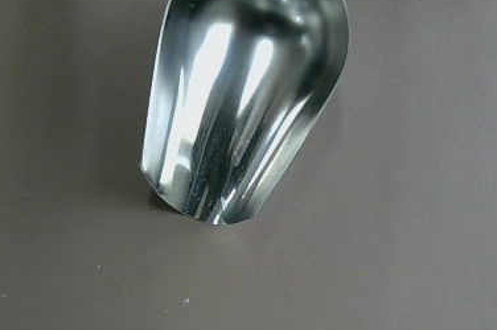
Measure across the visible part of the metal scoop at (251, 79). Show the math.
True size ≈ 9.3 cm
Edges: (155, 60), (330, 95)
Size in pixels = √((330 - 155)² + (95 - 60)²) = 178 px
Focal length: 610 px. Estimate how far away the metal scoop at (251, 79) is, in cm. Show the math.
Depth = focal length · true size / size in pixels = 610 · 9.3 / 178 = 31.9 cm
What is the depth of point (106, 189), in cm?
34.6
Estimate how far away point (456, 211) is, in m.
0.356
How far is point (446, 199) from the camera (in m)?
0.356
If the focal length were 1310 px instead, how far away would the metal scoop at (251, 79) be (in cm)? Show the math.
Depth = focal length · true size / size in pixels = 1310 · 9.3 / 178 = 68.4 cm
